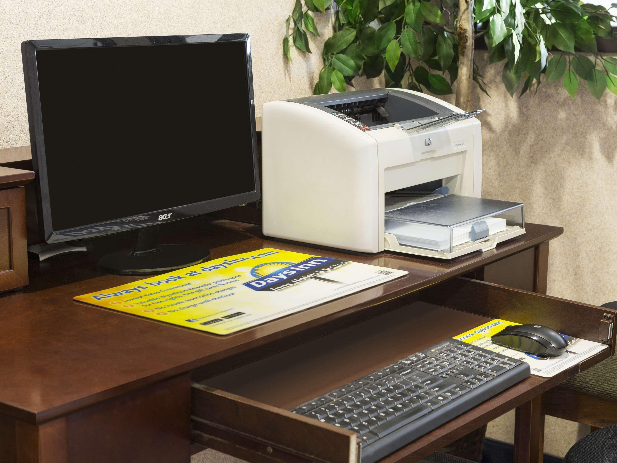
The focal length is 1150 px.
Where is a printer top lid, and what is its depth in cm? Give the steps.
Position in the image: (384, 107)
Edges: (286, 100), (473, 114)
Apparent span = sqrt((473 - 286)^2 + (114 - 100)^2) = 188 px
Real span ≈ 33.6 cm
Depth = focal length * real span / apparent span = 1150 * 33.6 / 188 = 205.5 cm
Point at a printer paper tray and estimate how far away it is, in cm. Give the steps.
Position in the image: (457, 248)
Edges: (384, 250), (525, 231)
Apparent span = sqrt((525 - 384)^2 + (250 - 231)^2) = 142 px
Real span ≈ 22.6 cm
Depth = focal length * real span / apparent span = 1150 * 22.6 / 142 = 183.0 cm
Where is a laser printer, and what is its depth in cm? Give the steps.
Position in the image: (379, 175)
Edges: (262, 152), (521, 205)
Apparent span = sqrt((521 - 262)^2 + (205 - 152)^2) = 264 px
Real span ≈ 43.3 cm
Depth = focal length * real span / apparent span = 1150 * 43.3 / 264 = 188.6 cm
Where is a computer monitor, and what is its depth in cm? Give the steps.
Position in the image: (139, 138)
Edges: (36, 178), (251, 93)
Apparent span = sqrt((251 - 36)^2 + (178 - 93)^2) = 231 px
Real span ≈ 34.3 cm
Depth = focal length * real span / apparent span = 1150 * 34.3 / 231 = 170.8 cm
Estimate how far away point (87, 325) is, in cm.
151.9
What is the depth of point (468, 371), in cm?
158.2
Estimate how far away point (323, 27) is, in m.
2.463
